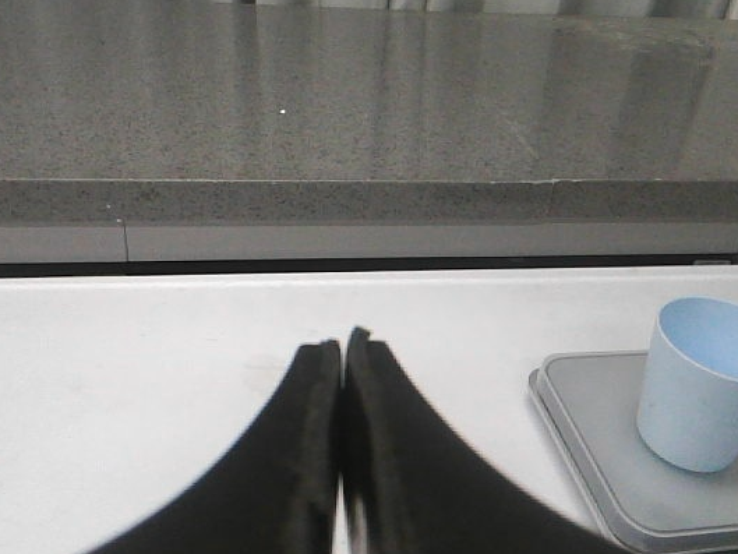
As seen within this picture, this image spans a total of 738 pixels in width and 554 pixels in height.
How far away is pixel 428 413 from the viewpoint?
94 millimetres

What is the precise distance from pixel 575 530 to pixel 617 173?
60.6 centimetres

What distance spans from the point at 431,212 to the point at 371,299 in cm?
9.3

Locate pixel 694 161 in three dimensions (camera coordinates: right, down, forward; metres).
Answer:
(0.310, -0.111, 0.665)

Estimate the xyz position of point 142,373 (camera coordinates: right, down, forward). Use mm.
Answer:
(-166, 70, 504)

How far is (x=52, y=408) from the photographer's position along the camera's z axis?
0.469 metres

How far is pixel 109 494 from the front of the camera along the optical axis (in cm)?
41.9

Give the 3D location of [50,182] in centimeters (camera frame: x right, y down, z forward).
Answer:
(-25.5, -7.6, 53.8)

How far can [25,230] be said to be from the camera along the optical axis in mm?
569

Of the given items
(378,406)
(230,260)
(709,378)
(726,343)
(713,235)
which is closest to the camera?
(378,406)

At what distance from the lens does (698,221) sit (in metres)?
0.664

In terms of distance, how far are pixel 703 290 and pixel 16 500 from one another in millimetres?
585

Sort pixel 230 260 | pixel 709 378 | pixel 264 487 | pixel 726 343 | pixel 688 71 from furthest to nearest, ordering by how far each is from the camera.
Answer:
pixel 688 71 > pixel 230 260 > pixel 726 343 > pixel 709 378 > pixel 264 487

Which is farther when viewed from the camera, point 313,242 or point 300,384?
point 313,242

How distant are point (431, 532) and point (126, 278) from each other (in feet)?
1.879

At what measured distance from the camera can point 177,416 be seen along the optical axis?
47.2cm

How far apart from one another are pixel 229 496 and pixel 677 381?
37.1 centimetres

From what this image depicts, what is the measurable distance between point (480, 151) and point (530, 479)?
1.022 ft

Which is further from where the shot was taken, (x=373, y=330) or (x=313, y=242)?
(x=313, y=242)

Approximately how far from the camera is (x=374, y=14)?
1.074 metres

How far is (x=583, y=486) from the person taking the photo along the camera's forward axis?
17.06 inches

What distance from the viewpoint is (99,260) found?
59.7cm

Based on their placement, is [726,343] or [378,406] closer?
[378,406]
